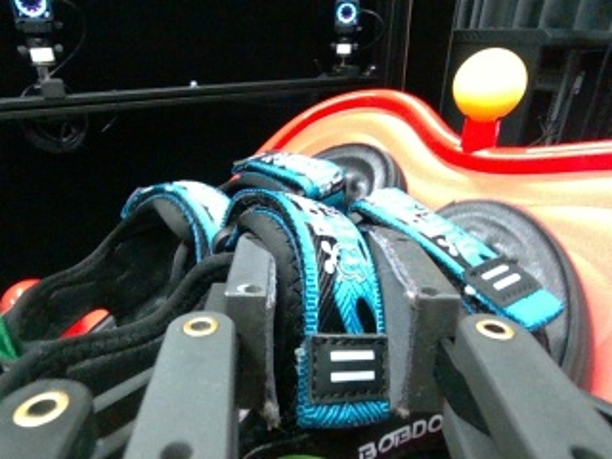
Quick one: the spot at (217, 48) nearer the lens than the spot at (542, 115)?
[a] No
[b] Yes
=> [b] Yes
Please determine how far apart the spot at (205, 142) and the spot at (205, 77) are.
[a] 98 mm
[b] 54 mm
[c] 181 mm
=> [c] 181 mm
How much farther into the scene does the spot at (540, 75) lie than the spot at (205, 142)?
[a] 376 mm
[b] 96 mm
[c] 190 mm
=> [a] 376 mm
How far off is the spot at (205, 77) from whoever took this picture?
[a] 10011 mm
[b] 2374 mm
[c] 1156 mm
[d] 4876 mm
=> [c] 1156 mm
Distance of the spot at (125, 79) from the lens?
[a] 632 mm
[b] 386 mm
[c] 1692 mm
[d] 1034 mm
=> [d] 1034 mm
